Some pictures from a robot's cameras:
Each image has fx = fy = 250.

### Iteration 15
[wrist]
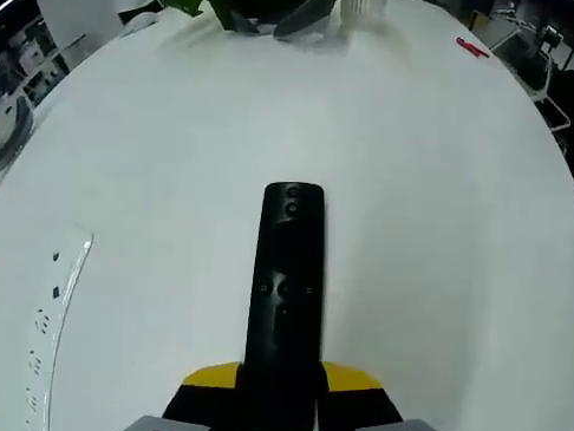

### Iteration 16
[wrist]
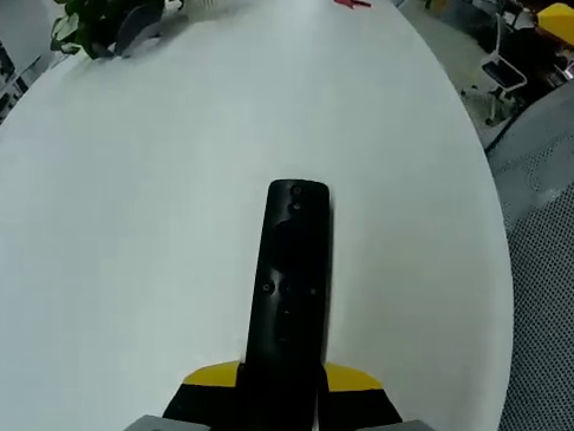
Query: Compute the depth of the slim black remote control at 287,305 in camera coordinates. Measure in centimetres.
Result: 11.4 cm
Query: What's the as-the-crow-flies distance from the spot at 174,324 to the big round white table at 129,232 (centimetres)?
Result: 7.7 cm
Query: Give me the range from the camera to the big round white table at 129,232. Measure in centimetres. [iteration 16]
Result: 15.5 cm
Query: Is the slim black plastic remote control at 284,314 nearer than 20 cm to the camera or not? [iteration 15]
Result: yes
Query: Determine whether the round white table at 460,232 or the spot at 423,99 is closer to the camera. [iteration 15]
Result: the round white table at 460,232
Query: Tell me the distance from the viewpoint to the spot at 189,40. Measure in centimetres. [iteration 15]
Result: 34.0 cm
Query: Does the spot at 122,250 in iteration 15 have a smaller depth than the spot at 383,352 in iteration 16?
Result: no
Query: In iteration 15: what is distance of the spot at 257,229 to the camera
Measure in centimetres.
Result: 15.9 cm
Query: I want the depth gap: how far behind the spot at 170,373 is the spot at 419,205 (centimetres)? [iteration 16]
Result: 5.1 cm
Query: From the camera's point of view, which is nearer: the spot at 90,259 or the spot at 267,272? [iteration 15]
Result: the spot at 267,272
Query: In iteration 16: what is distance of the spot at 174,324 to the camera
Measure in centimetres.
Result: 12.7 cm
